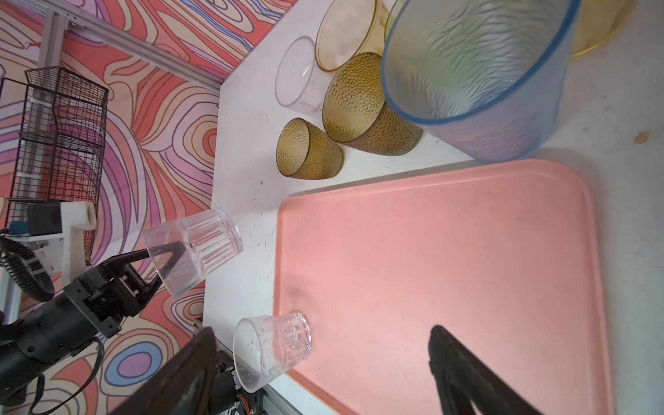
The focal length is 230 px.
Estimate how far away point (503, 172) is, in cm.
20.6
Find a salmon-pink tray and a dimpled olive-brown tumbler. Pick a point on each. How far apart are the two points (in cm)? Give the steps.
Salmon-pink tray: at (467, 249), depth ≈ 22.2 cm
Dimpled olive-brown tumbler: at (310, 156), depth ≈ 28.7 cm
Difference across the image ≈ 18.1 cm
Depth difference = 28.7 - 22.2 = 6.5 cm
Distance = √(difference across the image² + depth difference²) = √(18.1² + 6.5²) = 19.2 cm
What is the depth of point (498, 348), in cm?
19.9
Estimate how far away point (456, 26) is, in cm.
14.8
